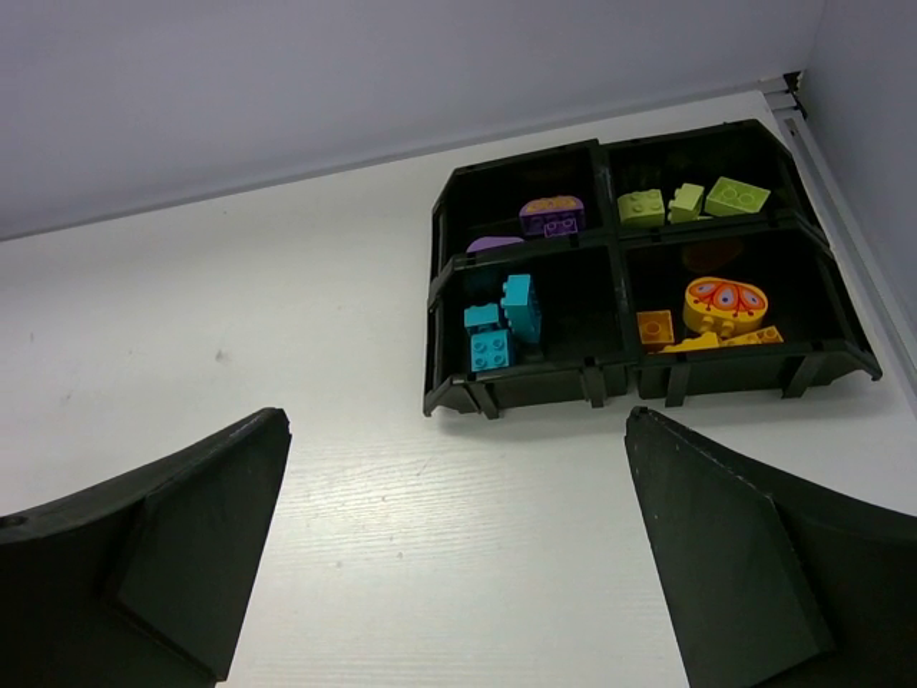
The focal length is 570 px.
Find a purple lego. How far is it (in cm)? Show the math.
Pixel: (559, 215)
Endpoints: (521, 220), (583, 213)
Size in pixels = sqrt((583 - 521)^2 + (220 - 213)^2) = 62 px
Actual size: about 6.1 cm
Depth = focal length * actual size / size in pixels = 570 * 6.1 / 62 = 56.1 cm
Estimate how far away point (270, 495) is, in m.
0.138
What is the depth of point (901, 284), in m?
0.489
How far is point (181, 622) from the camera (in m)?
0.094
